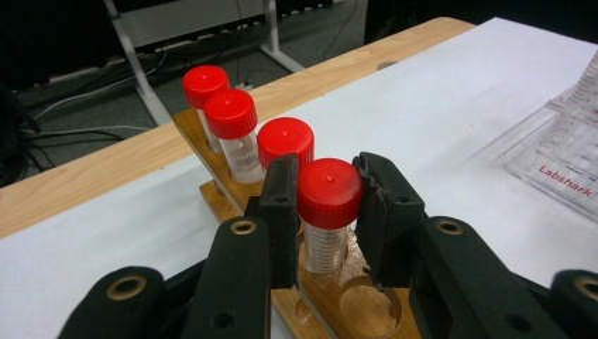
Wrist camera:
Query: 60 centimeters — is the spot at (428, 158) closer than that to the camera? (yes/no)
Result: Yes.
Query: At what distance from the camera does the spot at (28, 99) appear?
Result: 154.8 centimeters.
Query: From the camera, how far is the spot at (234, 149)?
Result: 12.8 centimeters.
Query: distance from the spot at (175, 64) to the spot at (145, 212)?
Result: 173.2 centimeters.
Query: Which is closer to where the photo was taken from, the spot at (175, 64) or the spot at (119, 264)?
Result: The spot at (119, 264).
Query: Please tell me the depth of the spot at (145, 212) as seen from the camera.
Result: 25.9 centimeters.
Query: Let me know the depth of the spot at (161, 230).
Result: 24.5 centimeters.
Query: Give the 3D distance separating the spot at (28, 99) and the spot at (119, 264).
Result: 186.0 centimeters.
